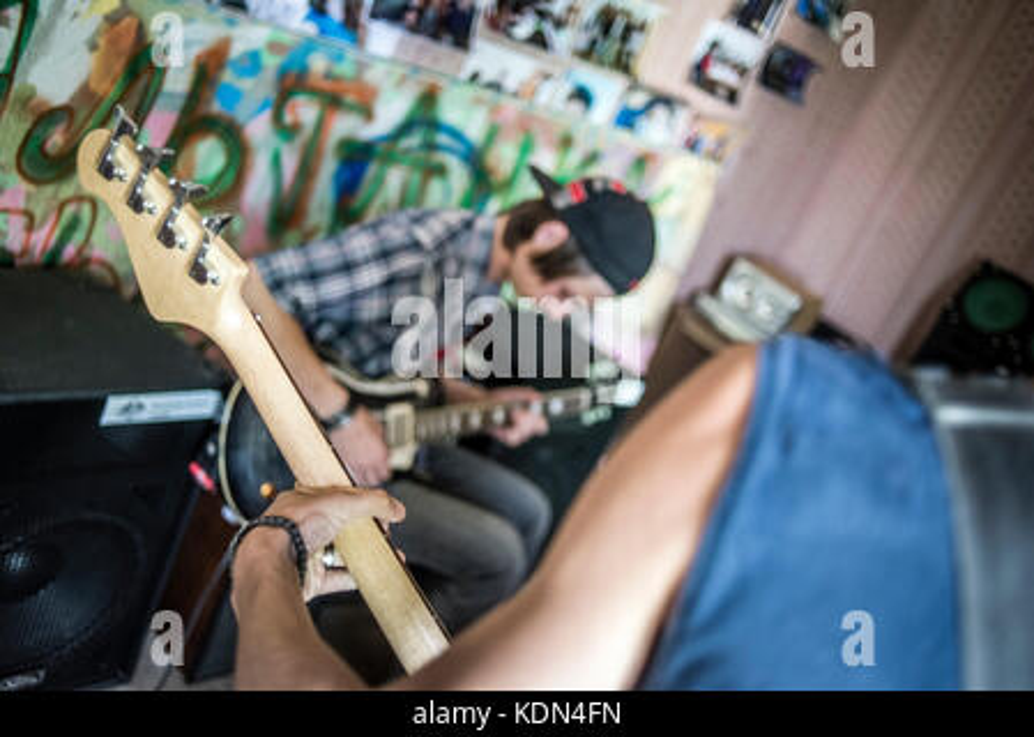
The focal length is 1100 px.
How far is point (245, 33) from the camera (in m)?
1.92
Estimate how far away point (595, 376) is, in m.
2.58
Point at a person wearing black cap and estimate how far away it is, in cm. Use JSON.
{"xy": [365, 335], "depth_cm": 207.5}
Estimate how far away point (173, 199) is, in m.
1.43
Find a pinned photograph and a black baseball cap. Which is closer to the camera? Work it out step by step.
Pinned photograph: pixel (726, 61), depth: about 264.5 cm
Black baseball cap: pixel (604, 226), depth: about 209.3 cm
Compare the depths: 209.3 < 264.5
Answer: black baseball cap
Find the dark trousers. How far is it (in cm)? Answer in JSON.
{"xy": [468, 530], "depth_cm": 207.9}
